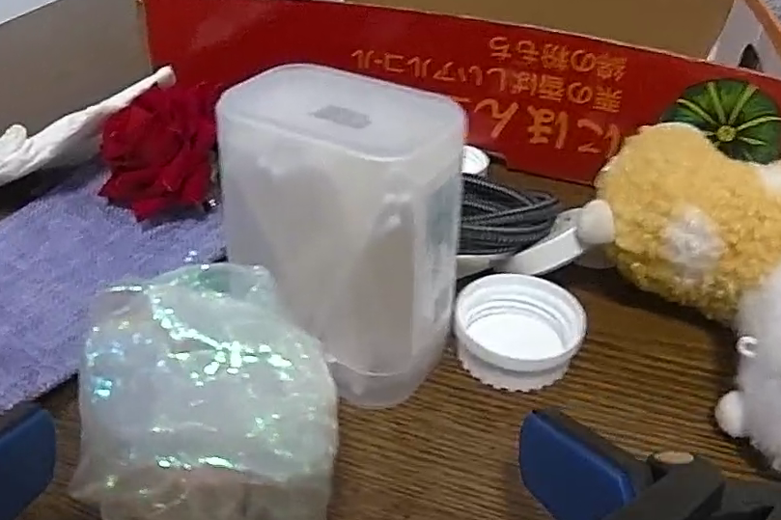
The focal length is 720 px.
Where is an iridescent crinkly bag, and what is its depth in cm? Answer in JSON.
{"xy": [207, 405], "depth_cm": 13.9}
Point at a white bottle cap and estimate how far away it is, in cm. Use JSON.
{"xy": [520, 330], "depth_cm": 20.6}
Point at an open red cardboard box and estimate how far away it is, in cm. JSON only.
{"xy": [482, 77], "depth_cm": 29.8}
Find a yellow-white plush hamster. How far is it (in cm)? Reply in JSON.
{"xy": [762, 280], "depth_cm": 18.6}
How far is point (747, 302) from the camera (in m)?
0.189
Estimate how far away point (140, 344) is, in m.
0.146
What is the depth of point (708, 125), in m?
0.262
